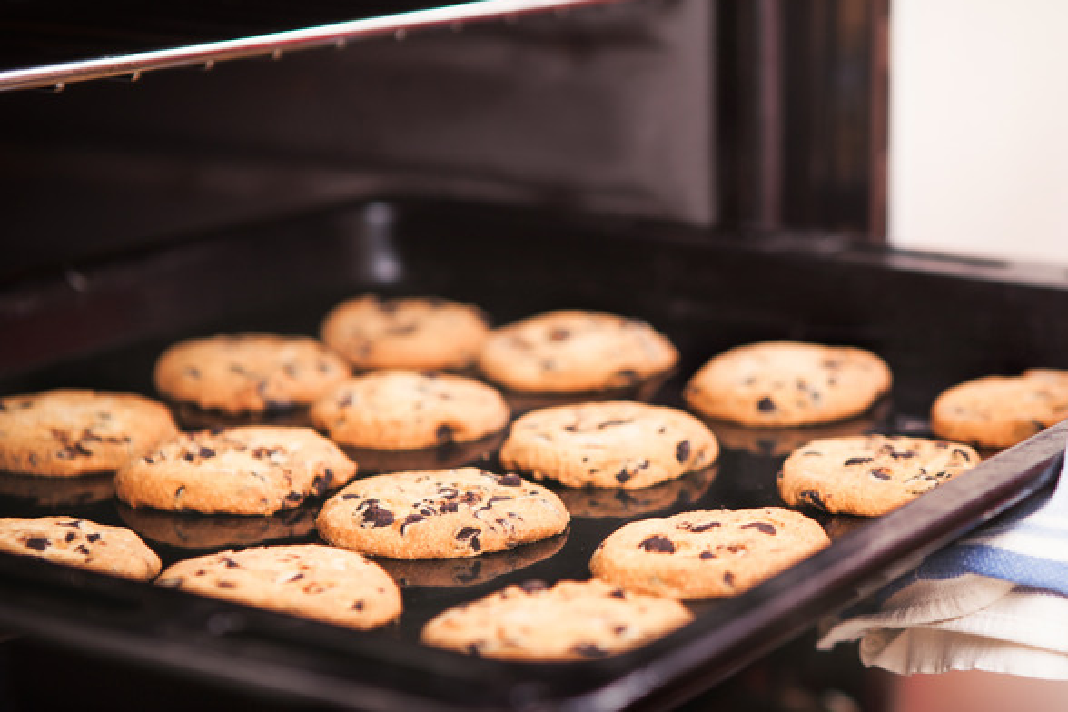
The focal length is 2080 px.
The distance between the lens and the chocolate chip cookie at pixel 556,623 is 54.3 cm.
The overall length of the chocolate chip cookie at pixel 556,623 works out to 7.1 cm.
